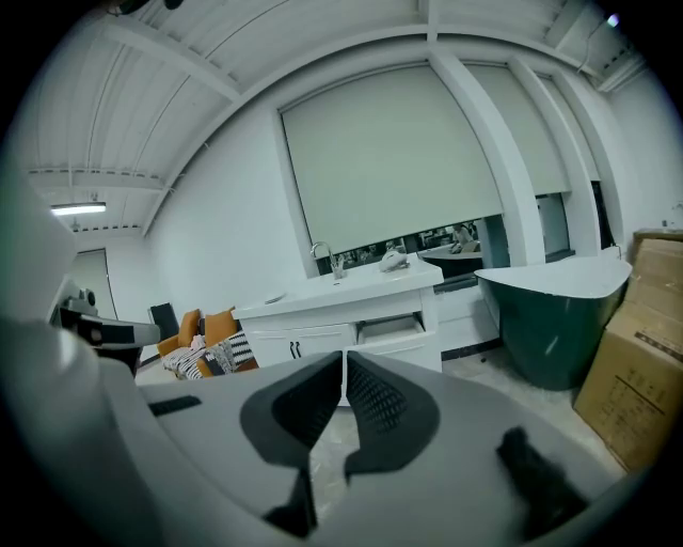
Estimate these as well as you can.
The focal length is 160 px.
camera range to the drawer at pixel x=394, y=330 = 69.7 cm
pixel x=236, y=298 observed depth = 147.9 cm
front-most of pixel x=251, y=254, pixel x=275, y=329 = Pixel x=275, y=329
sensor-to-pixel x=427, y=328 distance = 55.3 cm
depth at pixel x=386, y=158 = 108.1 cm
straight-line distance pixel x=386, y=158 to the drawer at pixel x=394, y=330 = 122.2 cm
